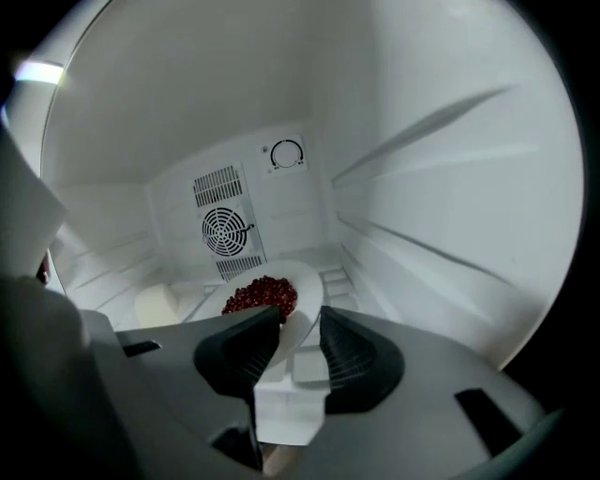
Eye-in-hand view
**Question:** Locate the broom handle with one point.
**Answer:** can't see any broom handle

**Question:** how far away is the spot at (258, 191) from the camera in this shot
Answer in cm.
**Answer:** 20.2

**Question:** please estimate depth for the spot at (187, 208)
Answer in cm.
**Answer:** 21.0

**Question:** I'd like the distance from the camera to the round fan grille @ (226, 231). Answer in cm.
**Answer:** 21.1

